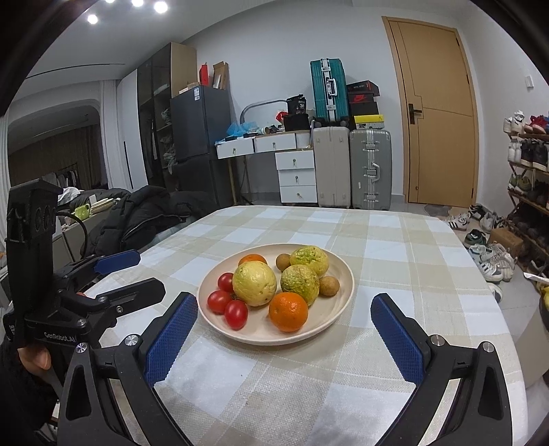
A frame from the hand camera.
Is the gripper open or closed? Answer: The gripper is open, with its jaws spread well apart.
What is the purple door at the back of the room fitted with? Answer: The door is light brown, not purple; it has a dark handle.
What's the z-distance of the surface at <189, 80> from the camera in inches? Answer: 79.5 inches
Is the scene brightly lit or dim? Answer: Brightly lit.
Does the spot seen at <144, 213> lie beyond 70 inches of the camera? True or false? Answer: False
How far away from the viewer does the cream plate seen at <343, 274> sit in inches? Answer: 11.2 inches
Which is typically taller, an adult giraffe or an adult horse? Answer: An adult giraffe is typically much taller than an adult horse.
